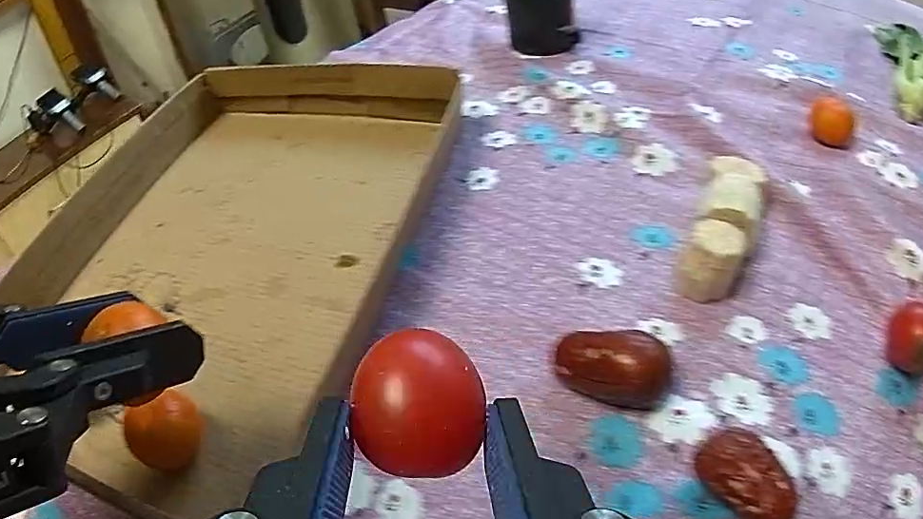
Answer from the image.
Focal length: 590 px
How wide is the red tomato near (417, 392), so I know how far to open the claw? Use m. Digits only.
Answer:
0.028
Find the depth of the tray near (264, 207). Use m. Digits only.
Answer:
0.335
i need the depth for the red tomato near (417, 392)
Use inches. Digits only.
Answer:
4.5
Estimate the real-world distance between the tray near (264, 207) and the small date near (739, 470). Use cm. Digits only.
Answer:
27.9
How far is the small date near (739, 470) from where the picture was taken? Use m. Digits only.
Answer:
0.162
